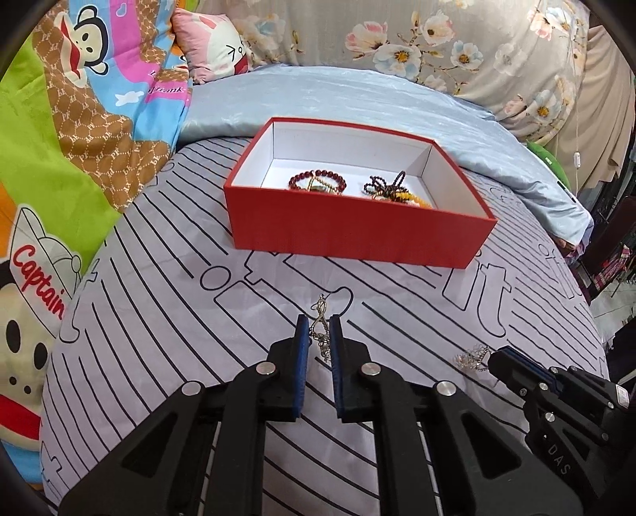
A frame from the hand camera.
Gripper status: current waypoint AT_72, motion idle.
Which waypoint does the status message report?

AT_72

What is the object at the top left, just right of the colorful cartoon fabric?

It is a small pink and white cushion with a cartoon face on it.

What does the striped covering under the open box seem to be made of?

Woven fabric

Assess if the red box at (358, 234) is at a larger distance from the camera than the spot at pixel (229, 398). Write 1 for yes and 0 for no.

1

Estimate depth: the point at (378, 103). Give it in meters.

0.520 m

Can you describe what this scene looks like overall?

A robot gripper with dark jaws reaches over a round surface covered in striped grey fabric, holding or hovering by a thin chain-like piece of jewelry. An open box with bracelets inside sits beyond it, and another chain lies off to the right. Colorful cartoon fabric, a floral cushion and other soft furnishings surround the area.

